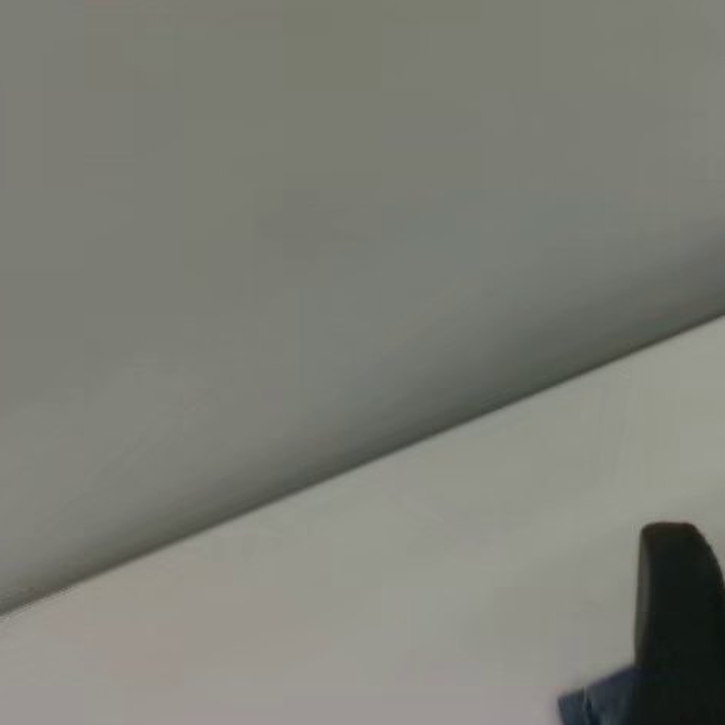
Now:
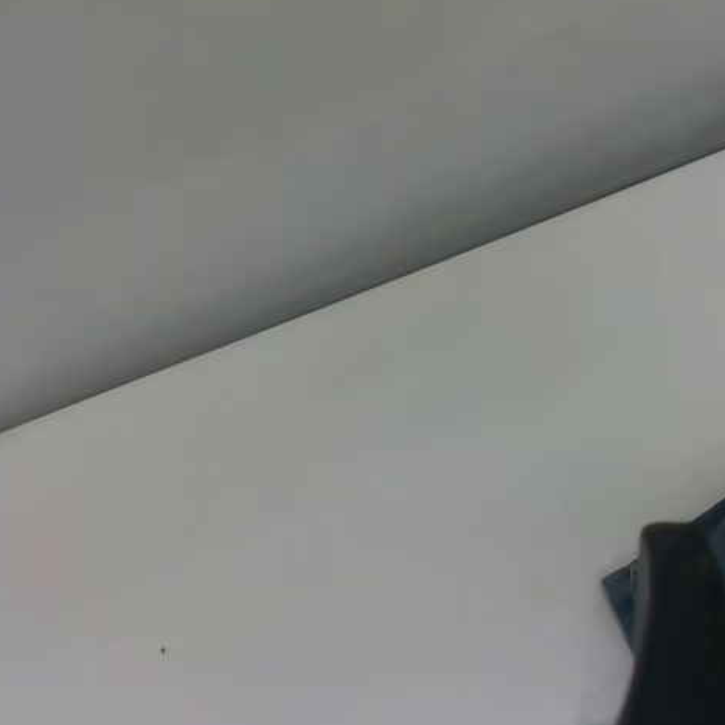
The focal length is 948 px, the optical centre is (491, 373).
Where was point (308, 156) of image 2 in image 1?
[317, 339]
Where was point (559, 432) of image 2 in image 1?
[561, 609]
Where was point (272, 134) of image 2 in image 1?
[284, 321]
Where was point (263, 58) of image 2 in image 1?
[278, 254]
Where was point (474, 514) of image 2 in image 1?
[476, 697]
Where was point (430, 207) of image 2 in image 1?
[432, 383]
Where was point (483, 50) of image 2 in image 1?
[483, 243]
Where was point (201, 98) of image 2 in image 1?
[219, 291]
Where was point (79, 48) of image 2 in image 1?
[108, 250]
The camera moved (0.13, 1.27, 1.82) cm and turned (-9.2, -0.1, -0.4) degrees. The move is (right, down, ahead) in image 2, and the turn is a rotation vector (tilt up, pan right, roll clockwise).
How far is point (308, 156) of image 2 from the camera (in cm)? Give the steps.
In image 1: (317, 339)
Lens distortion: small
With the camera's turn undone = (317, 339) rotated by (9.2, 0.1, 0.4) degrees = (316, 183)
Shift in y = 183 - 156 = 27 px
Pixels from centre = 183 - 373 = -190 px
Depth = (focal length * move down - pixels from centre * move ahead) / shift = (948 * 1.27 - (-190) * 1.82) / 27 = (1203.96 - (-345.8)) / 27 = 1549.76 / 27 = 57.4 cm
